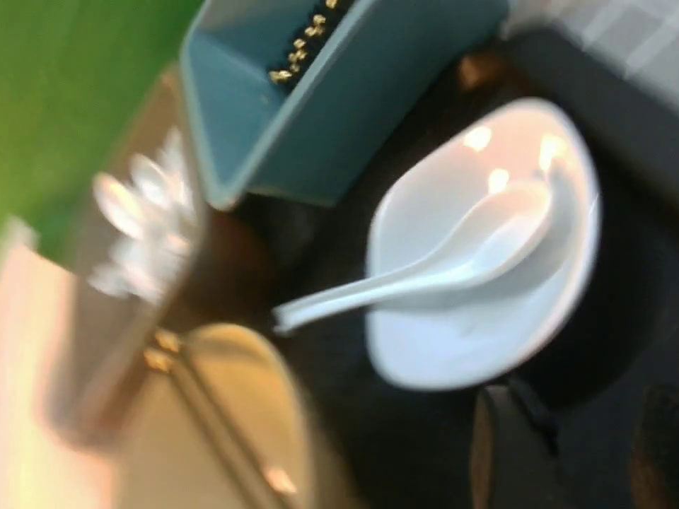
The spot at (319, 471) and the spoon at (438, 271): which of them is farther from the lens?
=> the spoon at (438, 271)
